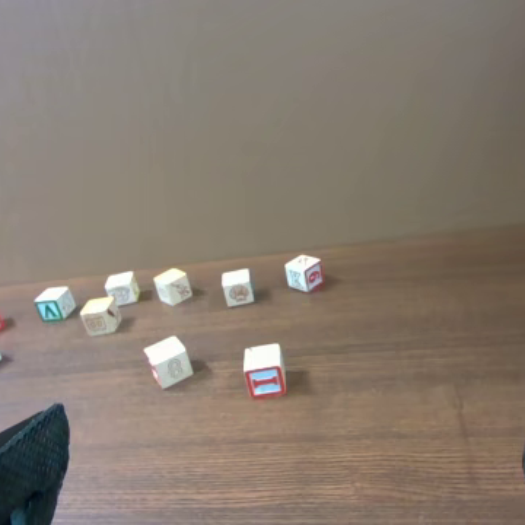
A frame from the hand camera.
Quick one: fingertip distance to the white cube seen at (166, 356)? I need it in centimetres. Straight-line range from the fingertips to the white cube seen at (166, 356): 33.7 centimeters.
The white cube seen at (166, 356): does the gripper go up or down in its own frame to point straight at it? To aim directly at the white cube seen at (166, 356), the end effector must shift, in its own frame, down.
